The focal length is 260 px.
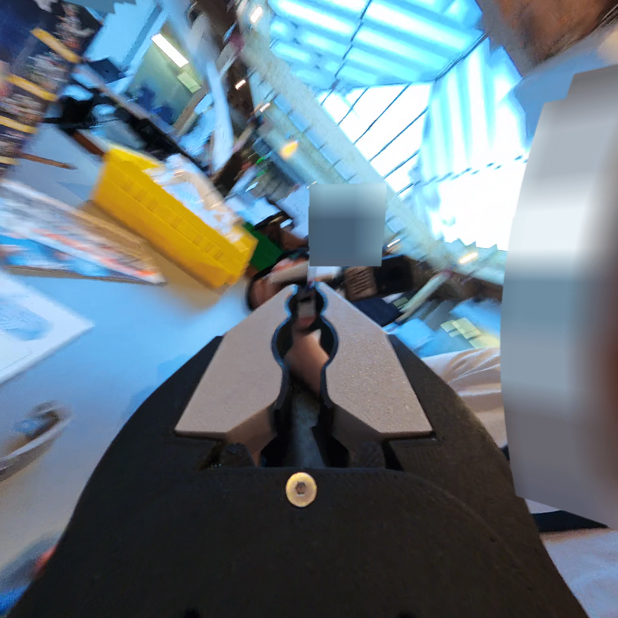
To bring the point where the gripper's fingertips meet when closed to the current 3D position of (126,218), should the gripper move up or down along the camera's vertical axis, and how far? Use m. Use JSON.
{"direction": "up", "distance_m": 0.152}

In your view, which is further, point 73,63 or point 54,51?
point 73,63

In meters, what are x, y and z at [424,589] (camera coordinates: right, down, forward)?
(0.017, 0.042, 0.039)

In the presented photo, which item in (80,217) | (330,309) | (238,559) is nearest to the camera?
(238,559)

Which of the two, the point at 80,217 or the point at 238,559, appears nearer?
the point at 238,559

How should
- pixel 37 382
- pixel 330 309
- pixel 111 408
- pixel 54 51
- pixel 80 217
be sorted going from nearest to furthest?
1. pixel 330 309
2. pixel 37 382
3. pixel 111 408
4. pixel 54 51
5. pixel 80 217

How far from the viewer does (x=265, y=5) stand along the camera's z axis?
456.5 cm

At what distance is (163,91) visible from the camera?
4.855 meters

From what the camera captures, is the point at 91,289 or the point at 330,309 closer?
the point at 330,309

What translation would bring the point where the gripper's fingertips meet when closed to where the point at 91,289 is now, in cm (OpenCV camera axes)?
(-24.1, -0.7, 13.6)

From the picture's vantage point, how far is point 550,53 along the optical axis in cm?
183.5

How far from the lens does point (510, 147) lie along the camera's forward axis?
13.073ft

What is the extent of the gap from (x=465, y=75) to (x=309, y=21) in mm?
3018

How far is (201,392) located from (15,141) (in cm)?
40.2

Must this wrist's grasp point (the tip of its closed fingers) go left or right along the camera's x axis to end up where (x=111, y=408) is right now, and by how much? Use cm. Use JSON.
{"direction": "left", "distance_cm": 15.6}

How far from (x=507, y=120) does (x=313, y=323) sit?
17.645 ft

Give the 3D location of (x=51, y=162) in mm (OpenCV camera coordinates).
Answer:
(-455, -260, 458)

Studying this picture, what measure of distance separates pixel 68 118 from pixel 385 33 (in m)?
4.746

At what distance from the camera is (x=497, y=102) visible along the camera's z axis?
3767 mm

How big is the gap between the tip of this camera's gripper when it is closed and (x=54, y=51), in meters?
0.348

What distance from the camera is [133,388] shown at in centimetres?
23.1

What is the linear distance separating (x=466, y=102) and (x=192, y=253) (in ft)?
18.550

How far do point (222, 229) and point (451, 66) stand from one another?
5.474 meters

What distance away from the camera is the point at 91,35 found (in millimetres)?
265

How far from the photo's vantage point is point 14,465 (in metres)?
0.136

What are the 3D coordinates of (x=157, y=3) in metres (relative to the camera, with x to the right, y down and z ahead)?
(-2.743, -5.535, 4.696)

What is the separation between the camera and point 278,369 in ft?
0.267
